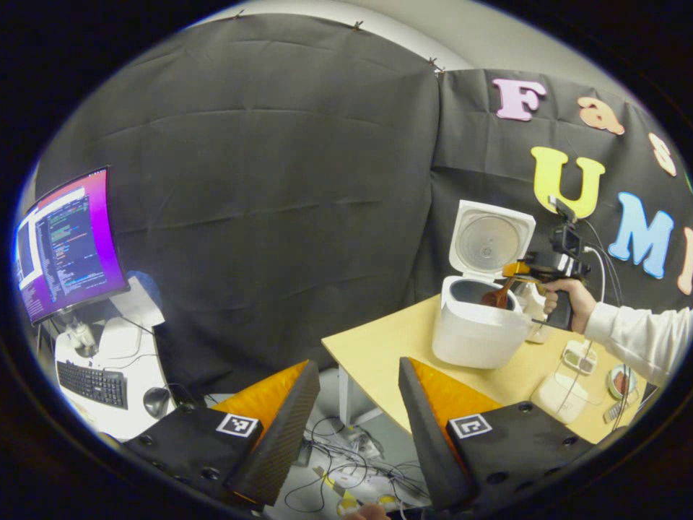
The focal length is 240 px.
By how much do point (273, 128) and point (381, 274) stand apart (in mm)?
990

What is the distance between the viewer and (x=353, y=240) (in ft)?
3.56

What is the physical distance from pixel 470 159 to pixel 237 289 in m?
1.36

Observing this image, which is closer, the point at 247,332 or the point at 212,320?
the point at 212,320

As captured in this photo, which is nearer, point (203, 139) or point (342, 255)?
point (203, 139)

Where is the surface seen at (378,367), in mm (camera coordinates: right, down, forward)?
(84, 333, 559)

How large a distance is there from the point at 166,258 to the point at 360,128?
0.97 metres

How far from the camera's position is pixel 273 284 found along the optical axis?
3.036 ft

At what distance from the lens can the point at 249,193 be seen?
727 millimetres

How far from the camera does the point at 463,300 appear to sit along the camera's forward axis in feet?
2.36

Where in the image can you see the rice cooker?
(478, 328)

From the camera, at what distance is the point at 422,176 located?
118.6cm

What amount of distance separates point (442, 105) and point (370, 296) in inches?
56.87

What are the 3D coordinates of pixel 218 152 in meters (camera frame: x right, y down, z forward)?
(-0.430, -0.402, 0.600)

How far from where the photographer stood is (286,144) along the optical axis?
0.73m

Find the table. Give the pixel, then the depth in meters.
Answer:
(396, 339), 0.677 meters

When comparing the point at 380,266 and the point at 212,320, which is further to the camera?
the point at 380,266

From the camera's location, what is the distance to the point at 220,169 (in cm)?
63.0

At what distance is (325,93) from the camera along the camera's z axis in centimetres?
69.9
